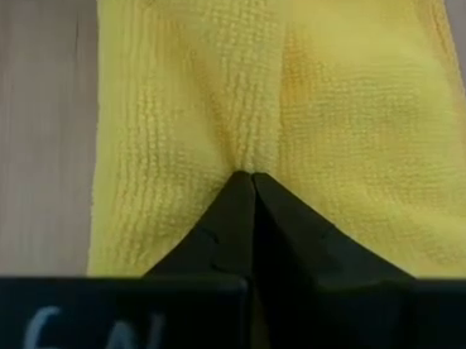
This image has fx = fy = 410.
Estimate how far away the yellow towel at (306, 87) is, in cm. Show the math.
Real size ≈ 10.2 cm
Edges: (99, 87), (462, 88)
Apparent size = √((462 - 99)² + (88 - 87)²) = 363 px
Depth = focal length · real size / apparent size = 410 · 10.2 / 363 = 11.5 cm
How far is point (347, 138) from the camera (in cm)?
10.9
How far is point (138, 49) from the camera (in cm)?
10.7
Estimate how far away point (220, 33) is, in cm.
10.8
